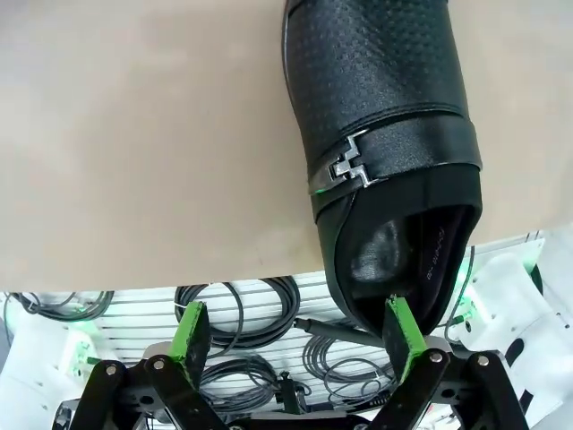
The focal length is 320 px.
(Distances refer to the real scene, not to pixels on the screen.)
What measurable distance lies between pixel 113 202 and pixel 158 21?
4.93 inches

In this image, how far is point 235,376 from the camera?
21.69 inches

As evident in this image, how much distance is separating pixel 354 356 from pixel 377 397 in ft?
0.603

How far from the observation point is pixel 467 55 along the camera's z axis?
177mm

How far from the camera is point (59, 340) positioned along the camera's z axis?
1.373 ft

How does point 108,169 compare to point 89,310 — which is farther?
point 89,310

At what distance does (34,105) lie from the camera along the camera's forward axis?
160 mm

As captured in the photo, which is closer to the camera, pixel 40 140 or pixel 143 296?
pixel 40 140

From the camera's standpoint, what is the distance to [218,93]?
0.587ft

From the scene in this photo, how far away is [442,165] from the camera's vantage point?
12.2 centimetres

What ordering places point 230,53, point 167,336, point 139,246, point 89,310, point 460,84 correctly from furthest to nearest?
1. point 167,336
2. point 89,310
3. point 139,246
4. point 230,53
5. point 460,84

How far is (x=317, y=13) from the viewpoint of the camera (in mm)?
134

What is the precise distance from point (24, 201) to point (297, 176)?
21.4 cm

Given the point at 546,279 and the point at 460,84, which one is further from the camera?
the point at 546,279

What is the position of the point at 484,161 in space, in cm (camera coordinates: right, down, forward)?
(15.8, -4.5, 22.2)

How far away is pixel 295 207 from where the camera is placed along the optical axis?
0.225 meters

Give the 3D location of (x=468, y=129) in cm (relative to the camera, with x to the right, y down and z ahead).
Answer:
(8.3, -4.1, 12.8)

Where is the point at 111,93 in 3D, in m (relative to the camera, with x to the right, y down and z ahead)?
(-0.107, -0.077, 0.168)

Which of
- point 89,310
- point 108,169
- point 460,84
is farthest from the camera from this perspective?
point 89,310

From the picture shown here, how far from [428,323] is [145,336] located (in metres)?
0.472

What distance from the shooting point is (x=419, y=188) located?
0.407ft

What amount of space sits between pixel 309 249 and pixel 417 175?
134 mm

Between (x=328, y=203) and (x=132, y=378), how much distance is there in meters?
0.111
